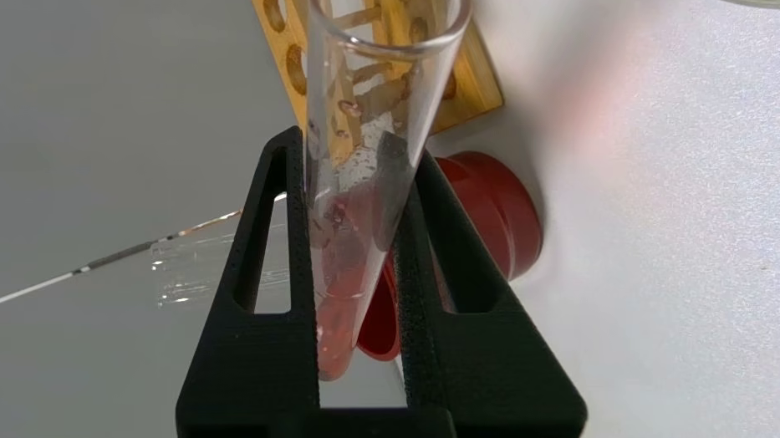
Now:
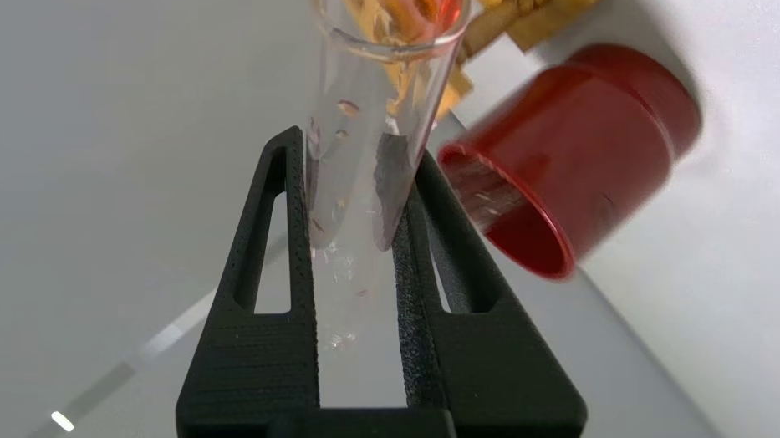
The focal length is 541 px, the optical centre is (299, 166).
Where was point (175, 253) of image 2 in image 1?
out of view
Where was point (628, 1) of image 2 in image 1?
[513, 120]
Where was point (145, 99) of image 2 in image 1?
[28, 59]
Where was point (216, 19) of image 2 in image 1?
[135, 11]
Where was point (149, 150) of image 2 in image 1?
[11, 111]
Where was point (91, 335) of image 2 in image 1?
out of view
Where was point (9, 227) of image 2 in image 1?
out of view
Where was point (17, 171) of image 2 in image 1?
out of view
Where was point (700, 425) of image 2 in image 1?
out of view
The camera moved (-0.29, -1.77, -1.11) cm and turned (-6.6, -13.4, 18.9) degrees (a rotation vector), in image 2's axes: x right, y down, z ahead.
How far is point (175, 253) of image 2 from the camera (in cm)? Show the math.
Same point in image 1: out of view, so can't triangulate
Depth by eye ≈ 42.2 cm
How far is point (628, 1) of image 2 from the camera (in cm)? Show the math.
Same point in image 1: (513, 120)
Lens distortion: small
With the camera's turn undone = (513, 120) rotated by (6.6, 13.4, -18.9) degrees = (640, -54)
Disparity in y = -54 - 1 = -55 px
Pixels from centre = -54 - 166 = -220 px
Depth = (focal length × move down - pixels from centre × move ahead) / disparity = (541 × (-1.77) - (-220) × (-1.11)) / (-55) = (-957.57 - 244.2) / (-55) = -1201.77 / (-55) = 21.9 cm
